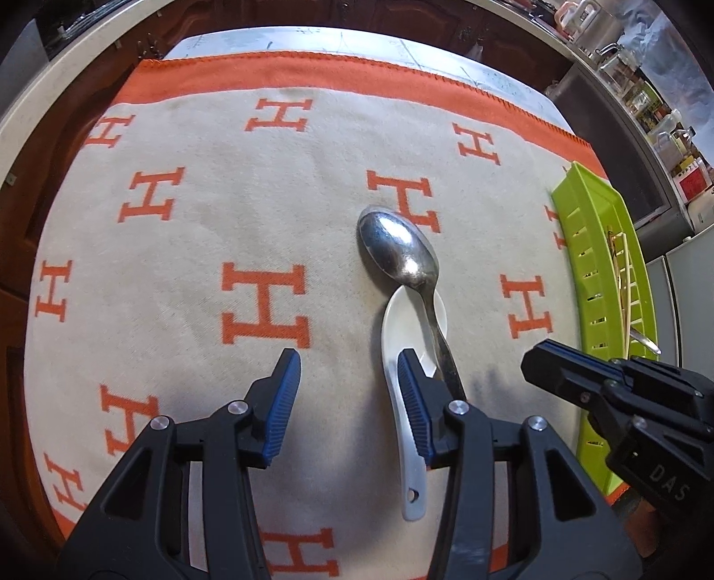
Locate the orange-and-beige cloth and estimate the distance from the camera (centimetres).
(187, 232), 14 cm
What depth would a depth sensor at the camera report for the white ceramic spoon (centimetres)? Just the number.
14
